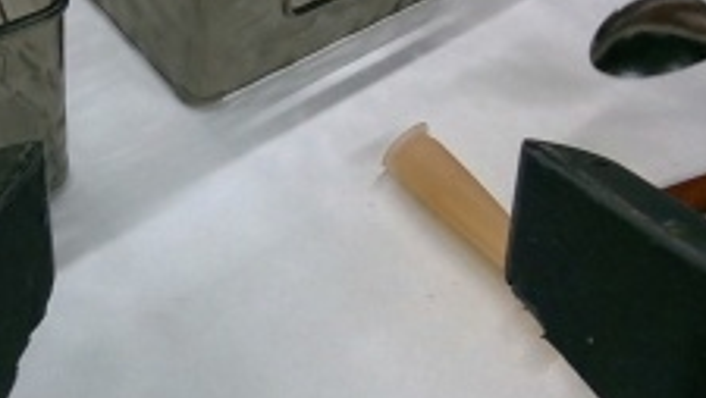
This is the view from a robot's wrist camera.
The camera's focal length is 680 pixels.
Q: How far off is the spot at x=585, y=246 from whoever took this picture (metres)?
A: 0.091 metres.
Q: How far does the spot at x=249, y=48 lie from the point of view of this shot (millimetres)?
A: 234 millimetres.
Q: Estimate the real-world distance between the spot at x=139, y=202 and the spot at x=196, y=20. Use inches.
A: 2.4 inches.
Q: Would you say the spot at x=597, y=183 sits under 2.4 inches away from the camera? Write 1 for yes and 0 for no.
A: 0
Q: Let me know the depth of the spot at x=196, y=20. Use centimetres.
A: 20.9 centimetres.
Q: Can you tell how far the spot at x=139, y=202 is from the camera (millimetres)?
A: 214 millimetres.
